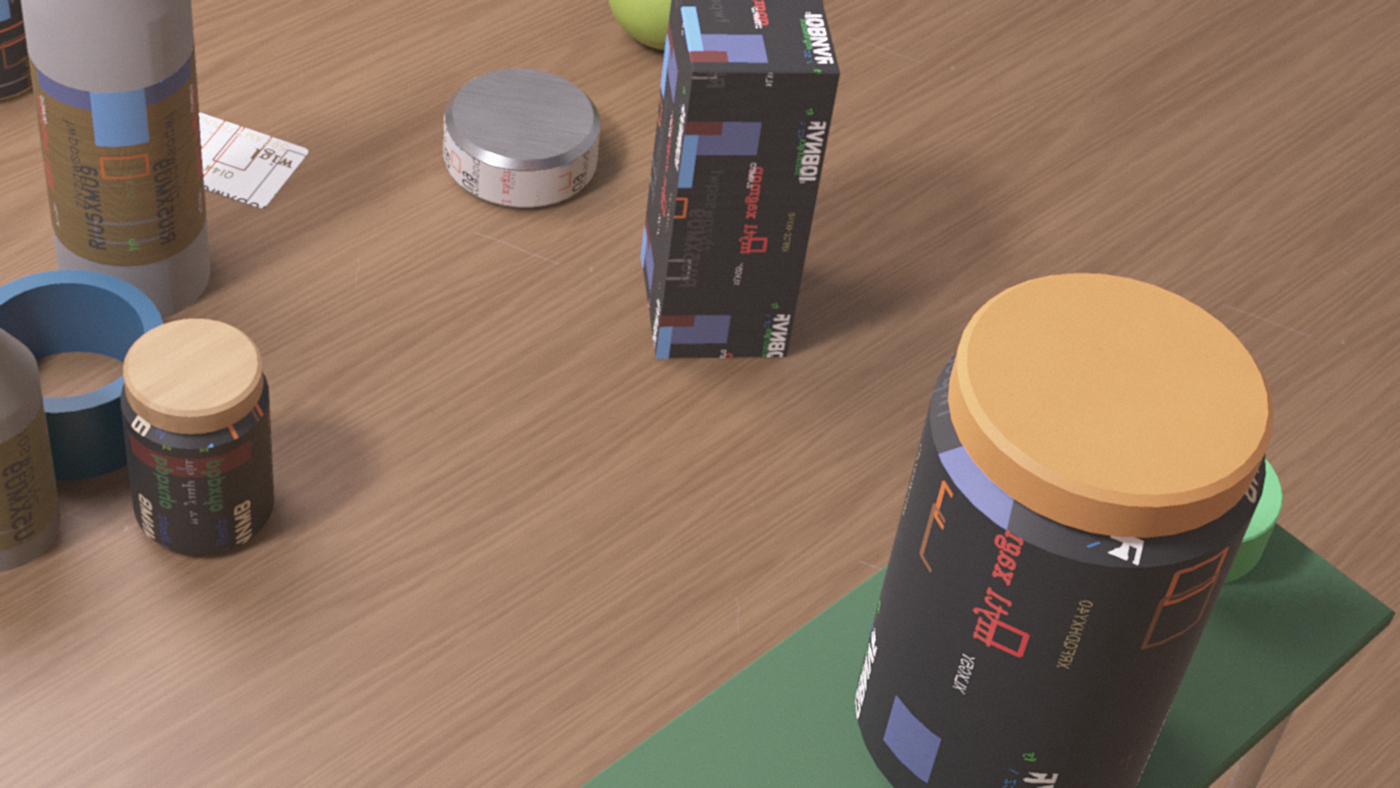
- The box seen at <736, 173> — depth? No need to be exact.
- 109 cm
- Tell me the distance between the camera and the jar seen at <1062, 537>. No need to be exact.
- 53 cm
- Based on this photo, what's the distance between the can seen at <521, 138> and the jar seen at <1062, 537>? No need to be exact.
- 74 cm
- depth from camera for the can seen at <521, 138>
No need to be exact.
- 123 cm
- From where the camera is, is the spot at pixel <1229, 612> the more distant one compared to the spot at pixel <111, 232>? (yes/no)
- No
